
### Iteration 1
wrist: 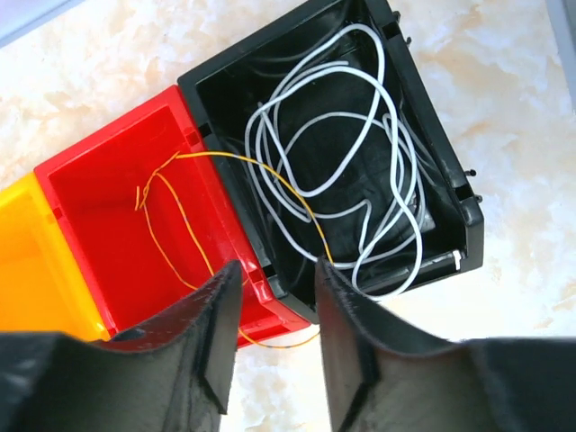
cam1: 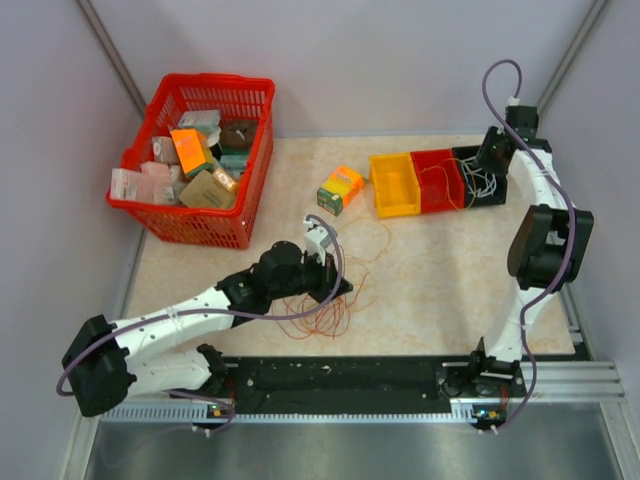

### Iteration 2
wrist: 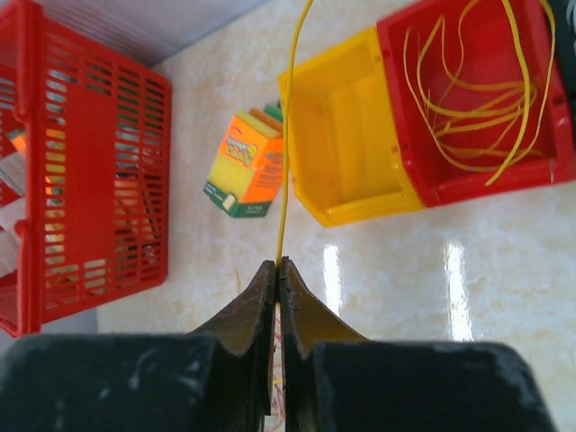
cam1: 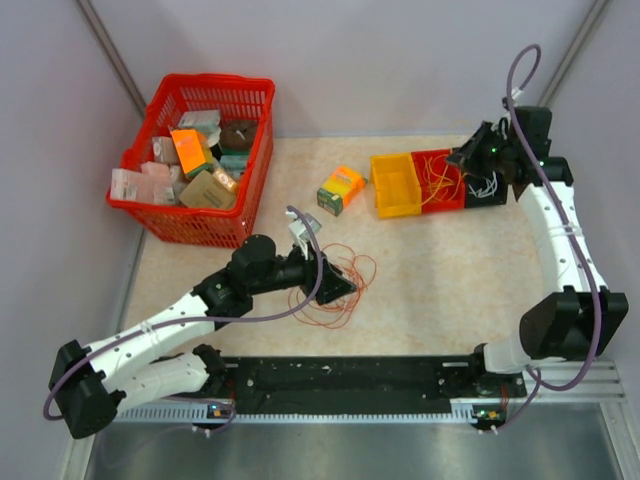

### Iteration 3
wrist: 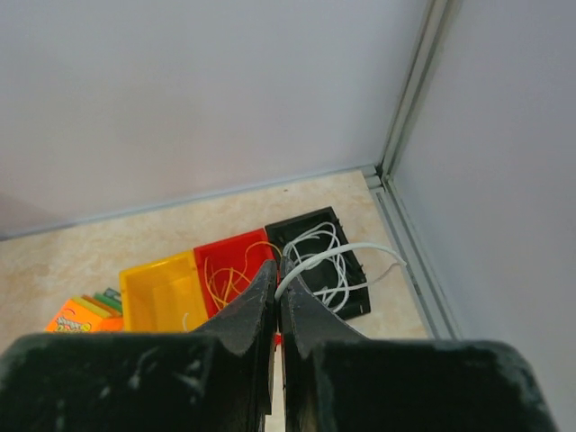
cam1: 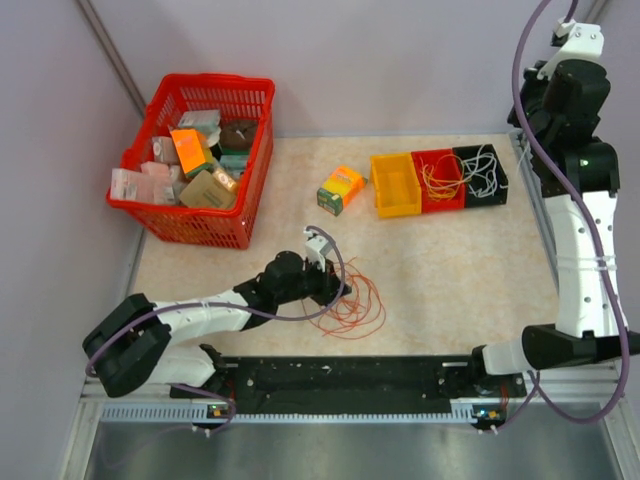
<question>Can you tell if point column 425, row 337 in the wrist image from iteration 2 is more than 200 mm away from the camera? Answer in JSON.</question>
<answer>{"value": true}</answer>
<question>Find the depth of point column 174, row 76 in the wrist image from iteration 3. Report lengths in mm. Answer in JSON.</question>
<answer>{"value_mm": 486}</answer>
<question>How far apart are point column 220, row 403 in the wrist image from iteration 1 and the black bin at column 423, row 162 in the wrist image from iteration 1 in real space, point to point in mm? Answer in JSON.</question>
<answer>{"value_mm": 173}</answer>
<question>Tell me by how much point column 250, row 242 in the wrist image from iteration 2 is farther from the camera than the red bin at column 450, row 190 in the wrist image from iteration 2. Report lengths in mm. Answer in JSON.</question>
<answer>{"value_mm": 209}</answer>
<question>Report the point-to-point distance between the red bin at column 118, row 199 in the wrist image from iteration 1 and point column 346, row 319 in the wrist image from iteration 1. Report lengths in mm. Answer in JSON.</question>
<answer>{"value_mm": 252}</answer>
